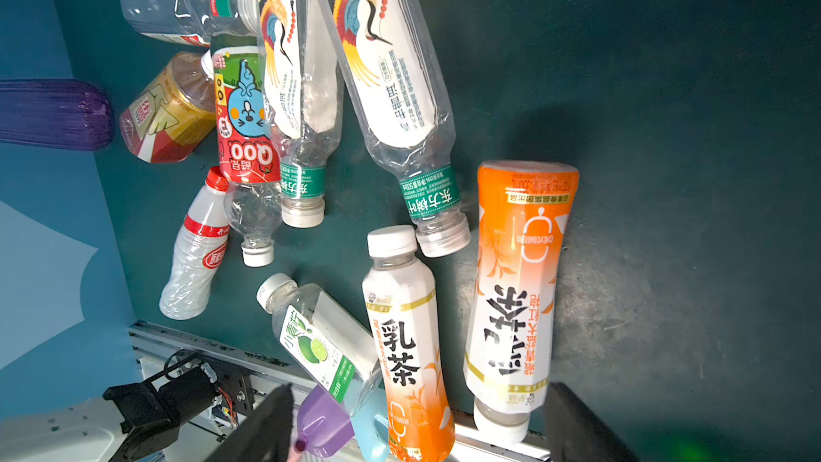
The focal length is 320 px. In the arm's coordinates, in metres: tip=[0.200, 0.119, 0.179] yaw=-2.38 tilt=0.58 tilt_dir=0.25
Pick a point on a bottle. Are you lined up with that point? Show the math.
Bottle: pixel (399, 283)
Going straight down, the gripper lands at: (503, 275)
Error right in the image ≈ -0.080 m
Error up in the image ≈ -0.023 m
Image right, in the arm's axes = (cos(yaw), sin(yaw)) = (cos(-2.38), sin(-2.38)) = (-0.724, -0.690)
Image up, in the arm's axes = (-sin(yaw), cos(yaw)) = (0.690, -0.724)
Move = error right × image right + error up × image up = -0.080 × (-0.724, -0.690) + (-0.023) × (0.690, -0.724) = (0.042, 0.072) m
New position = tip + move = (0.200, 0.119) + (0.042, 0.072) = (0.242, 0.191) m
Distance to move = √(0.042² + 0.072²) = 0.083 m
Lined up (within 0.02 m)? 0.083 ≥ 0.02, so no
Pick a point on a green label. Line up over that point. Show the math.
Green label: pixel (427, 190)
Going straight down, the gripper lands at: (503, 275)
Error right in the image ≈ -0.058 m
Error up in the image ≈ 0.045 m
Image right, in the arm's axes = (cos(yaw), sin(yaw)) = (cos(-2.38), sin(-2.38)) = (-0.724, -0.690)
Image up, in the arm's axes = (-sin(yaw), cos(yaw)) = (0.690, -0.724)
Move = error right × image right + error up × image up = -0.058 × (-0.724, -0.690) + 0.045 × (0.690, -0.724) = (0.073, 0.007) m
New position = tip + move = (0.200, 0.119) + (0.073, 0.007) = (0.273, 0.126) m
Distance to move = √(0.073² + 0.007²) = 0.073 m
Lined up already (within 0.02 m)? 0.073 ≥ 0.02, so no
